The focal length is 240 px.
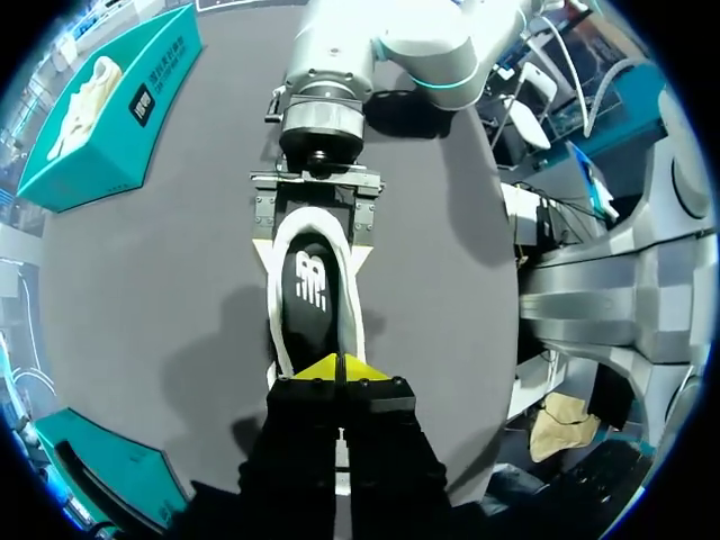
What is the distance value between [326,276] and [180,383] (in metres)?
0.243

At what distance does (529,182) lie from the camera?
36.63 inches

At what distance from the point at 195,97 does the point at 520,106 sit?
5.620 ft

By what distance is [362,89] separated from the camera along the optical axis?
0.627 ft

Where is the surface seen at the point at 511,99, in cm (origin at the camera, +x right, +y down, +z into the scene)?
(96.0, -102.4, 91.1)

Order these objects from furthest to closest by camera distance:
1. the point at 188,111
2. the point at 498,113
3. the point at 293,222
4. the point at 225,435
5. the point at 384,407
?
the point at 498,113
the point at 188,111
the point at 225,435
the point at 293,222
the point at 384,407

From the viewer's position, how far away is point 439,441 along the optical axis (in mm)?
289

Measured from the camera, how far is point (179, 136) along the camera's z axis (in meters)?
0.252

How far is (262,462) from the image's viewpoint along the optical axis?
47mm

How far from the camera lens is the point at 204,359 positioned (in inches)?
9.32

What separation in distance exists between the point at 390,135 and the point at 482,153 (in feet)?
0.636

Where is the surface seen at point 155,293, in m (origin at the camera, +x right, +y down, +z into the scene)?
(-0.253, 0.031, 0.229)

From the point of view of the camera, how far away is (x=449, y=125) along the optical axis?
359mm

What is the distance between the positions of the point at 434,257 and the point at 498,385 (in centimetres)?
26.2

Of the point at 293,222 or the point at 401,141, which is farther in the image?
the point at 401,141

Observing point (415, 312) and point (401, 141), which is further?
point (401, 141)

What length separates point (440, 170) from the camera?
33.8cm

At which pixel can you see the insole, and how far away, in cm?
(312,287), 23.7 cm
